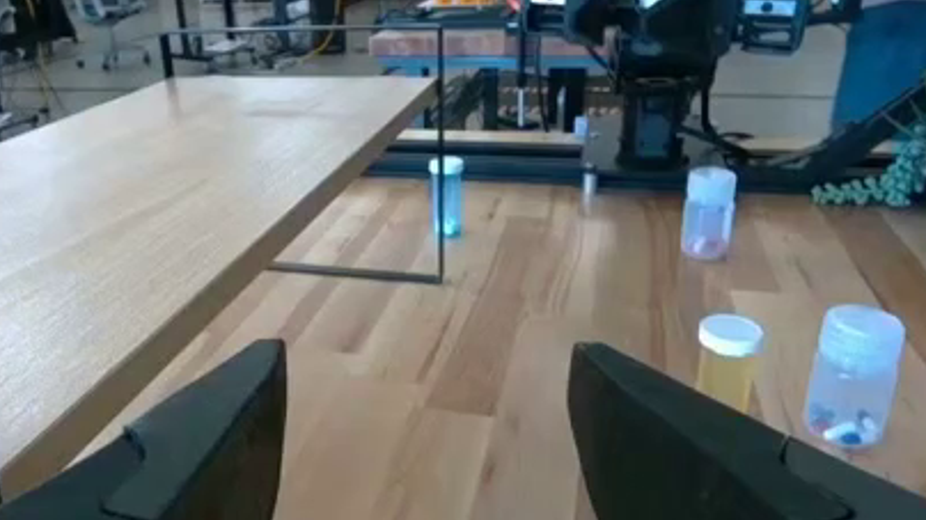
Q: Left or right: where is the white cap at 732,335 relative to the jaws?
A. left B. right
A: B
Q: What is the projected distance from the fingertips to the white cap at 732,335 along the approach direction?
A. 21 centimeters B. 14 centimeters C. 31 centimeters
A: A
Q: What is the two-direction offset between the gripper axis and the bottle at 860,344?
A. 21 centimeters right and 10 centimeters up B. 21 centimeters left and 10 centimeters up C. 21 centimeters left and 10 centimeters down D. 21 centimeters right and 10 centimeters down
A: D
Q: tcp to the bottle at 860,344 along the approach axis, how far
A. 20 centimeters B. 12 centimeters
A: A
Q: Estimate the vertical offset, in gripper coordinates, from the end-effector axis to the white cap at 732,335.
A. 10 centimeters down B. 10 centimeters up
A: A
